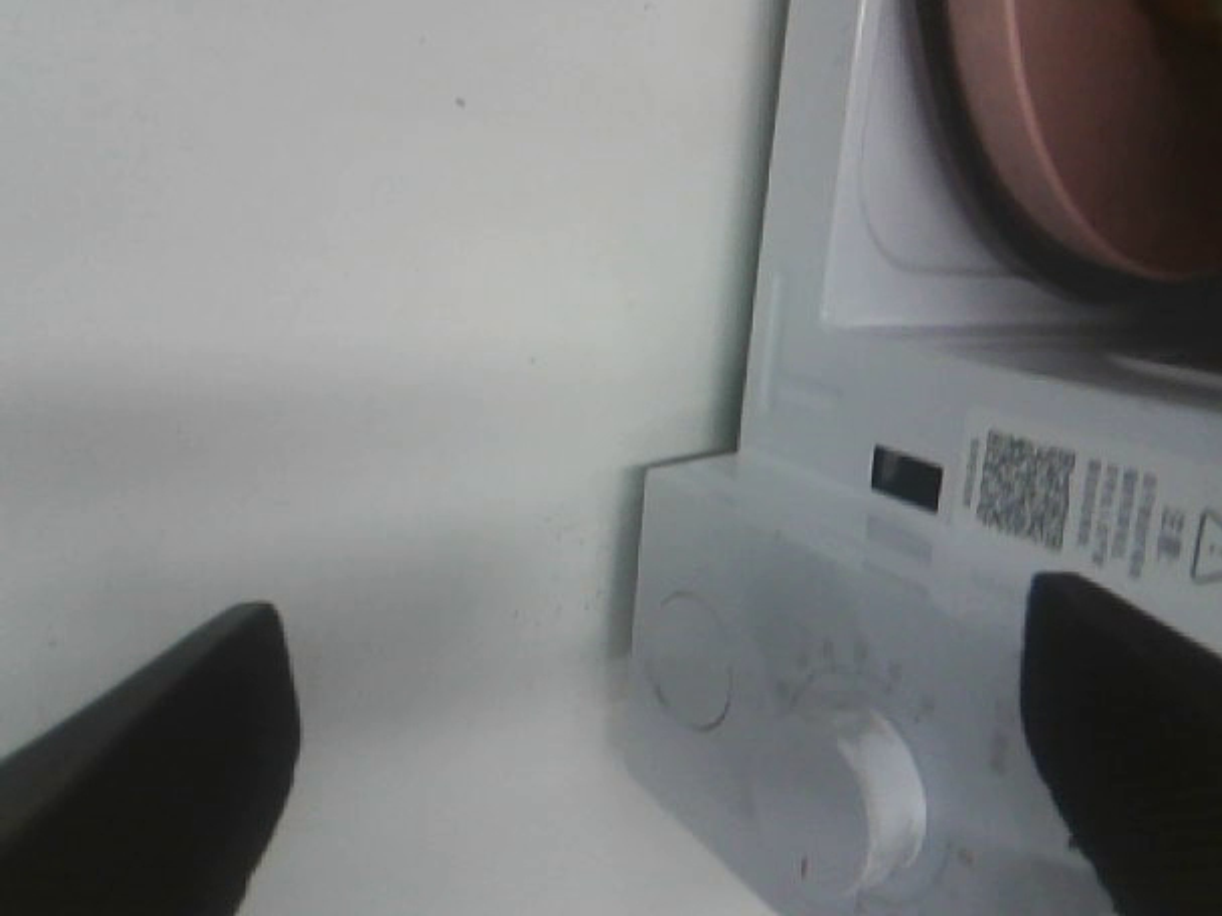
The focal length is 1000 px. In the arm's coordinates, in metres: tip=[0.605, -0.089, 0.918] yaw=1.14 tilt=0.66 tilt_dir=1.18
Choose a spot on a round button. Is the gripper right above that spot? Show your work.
Round button: at (838, 790)
Going straight down, the gripper lands at: (255, 378)
Offset right in the image ≈ 0.073 m
Offset up in the image ≈ -0.075 m
Image right, in the arm's axes = (cos(yaw), sin(yaw)) = (cos(1.14), sin(1.14)) = (0.418, 0.909)
Image up, in the arm's axes = (-sin(yaw), cos(yaw)) = (-0.909, 0.418)
Move = offset right · image right + offset up · image up = 0.073 · (0.418, 0.909) + (-0.075) · (-0.909, 0.418) = (0.099, 0.035) m
Goal = tip + move = (0.605, -0.089) + (0.099, 0.035) = (0.704, -0.054) m
Distance to move = √(0.099² + 0.035²) = 0.105 m
Lined up (within 0.02 m)? 0.105 ≥ 0.02, so no
